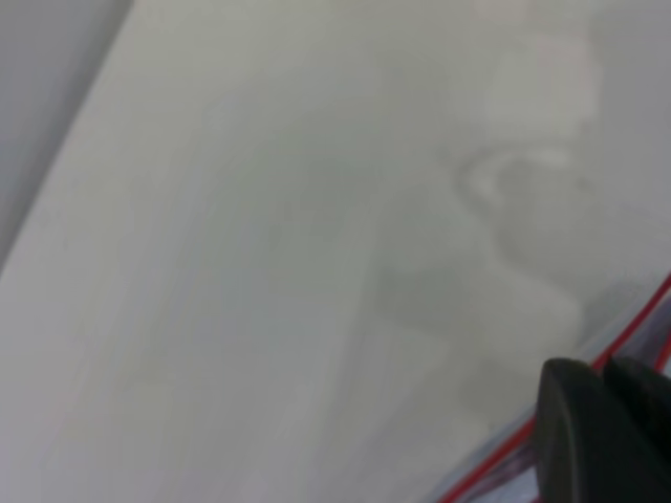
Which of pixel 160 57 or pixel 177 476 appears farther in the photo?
pixel 160 57

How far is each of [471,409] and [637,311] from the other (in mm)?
93

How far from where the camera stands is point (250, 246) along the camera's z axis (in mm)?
354

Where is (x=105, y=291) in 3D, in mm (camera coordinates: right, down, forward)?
(-129, 18, 353)

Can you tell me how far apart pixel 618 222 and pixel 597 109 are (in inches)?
2.87

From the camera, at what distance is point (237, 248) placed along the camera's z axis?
35.5 centimetres

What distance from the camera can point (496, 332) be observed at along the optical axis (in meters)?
0.31

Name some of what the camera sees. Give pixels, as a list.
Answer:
- red strip (494, 460)

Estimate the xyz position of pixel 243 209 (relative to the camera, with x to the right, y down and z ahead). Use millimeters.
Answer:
(-56, -29, 365)

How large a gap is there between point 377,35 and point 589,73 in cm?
13.0

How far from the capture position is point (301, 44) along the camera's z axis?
0.42m

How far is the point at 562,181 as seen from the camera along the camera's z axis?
34.4cm

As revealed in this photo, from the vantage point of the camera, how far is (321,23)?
0.42m

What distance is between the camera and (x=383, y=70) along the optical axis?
0.40 m

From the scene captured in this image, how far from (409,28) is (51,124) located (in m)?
0.23

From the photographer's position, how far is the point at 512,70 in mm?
383

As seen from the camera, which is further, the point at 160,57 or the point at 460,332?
the point at 160,57
